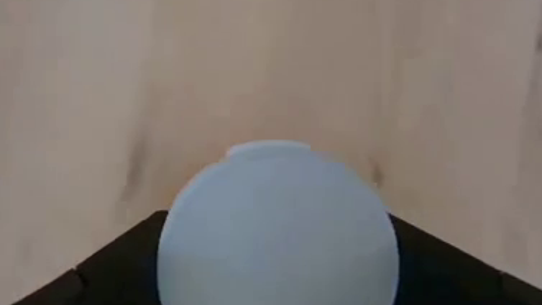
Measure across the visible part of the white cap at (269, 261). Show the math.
Real size ≈ 4.4 cm
Edges: (158, 261), (397, 261)
Size in the image = 397 - 158 = 239 px
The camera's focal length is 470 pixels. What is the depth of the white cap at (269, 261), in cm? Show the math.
Depth = focal length * real size / size in the image = 470 * 4.4 / 239 = 8.7 cm
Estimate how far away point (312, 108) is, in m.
0.175
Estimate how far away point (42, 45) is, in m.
0.177
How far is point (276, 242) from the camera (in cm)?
8.8
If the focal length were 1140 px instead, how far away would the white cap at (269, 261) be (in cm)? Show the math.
Depth = focal length * real size / size in the image = 1140 * 4.4 / 239 = 21.0 cm
